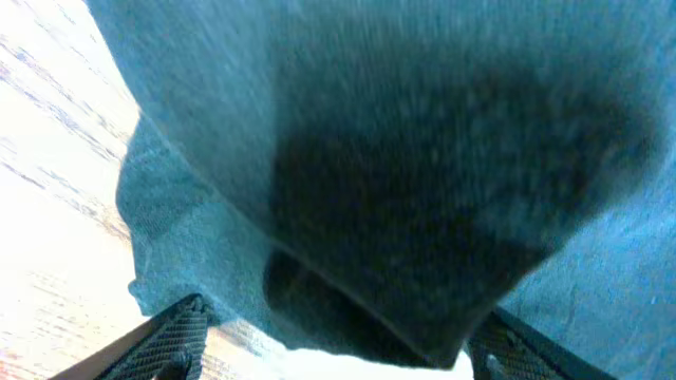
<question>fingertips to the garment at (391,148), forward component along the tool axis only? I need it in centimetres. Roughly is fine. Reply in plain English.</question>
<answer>Ignoring sideways offset, the garment is ahead of the fingertips along the tool axis by 3cm.</answer>
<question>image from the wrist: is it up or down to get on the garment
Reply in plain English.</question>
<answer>In the camera picture, the jaws need to travel toward the garment by going up.</answer>
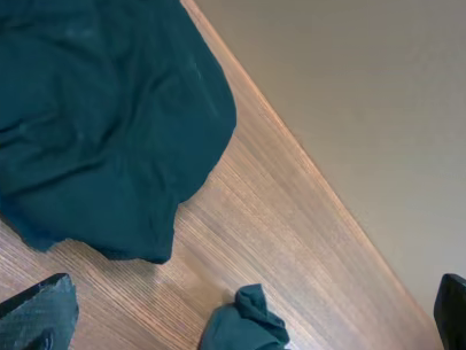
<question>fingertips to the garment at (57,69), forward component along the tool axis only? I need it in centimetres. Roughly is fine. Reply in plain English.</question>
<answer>Ignoring sideways offset, the garment at (57,69) is ahead of the fingertips along the tool axis by 23cm.</answer>
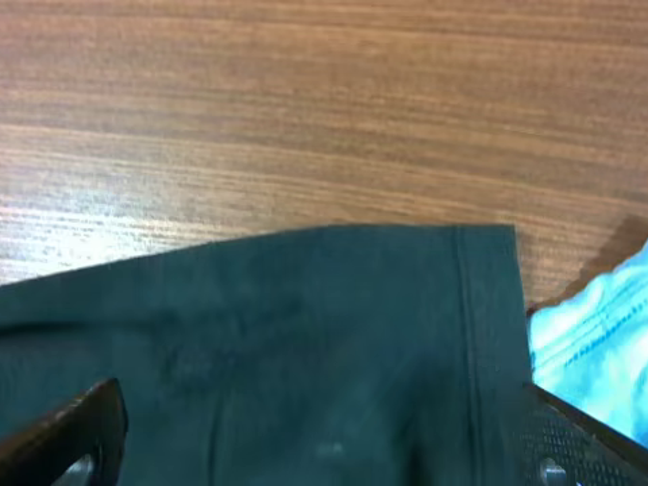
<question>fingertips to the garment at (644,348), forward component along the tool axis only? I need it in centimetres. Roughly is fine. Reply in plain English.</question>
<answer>Ignoring sideways offset, the garment at (644,348) is ahead of the fingertips along the tool axis by 6cm.</answer>
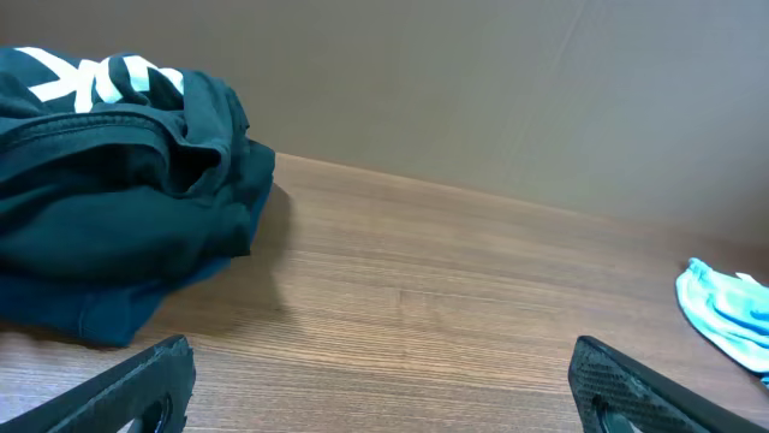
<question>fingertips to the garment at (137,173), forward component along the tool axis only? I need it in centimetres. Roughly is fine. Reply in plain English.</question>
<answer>Ignoring sideways offset, the garment at (137,173) is ahead of the fingertips along the tool axis by 19cm.</answer>
